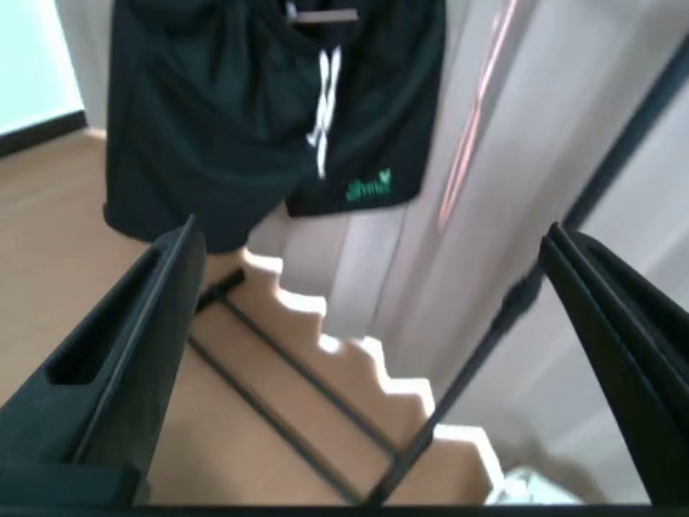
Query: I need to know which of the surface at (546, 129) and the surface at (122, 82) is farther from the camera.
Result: The surface at (546, 129)
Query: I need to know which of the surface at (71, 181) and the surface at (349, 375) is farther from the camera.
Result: The surface at (71, 181)
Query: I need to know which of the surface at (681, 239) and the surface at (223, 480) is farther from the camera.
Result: The surface at (223, 480)
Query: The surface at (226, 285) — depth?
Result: 1.544 metres
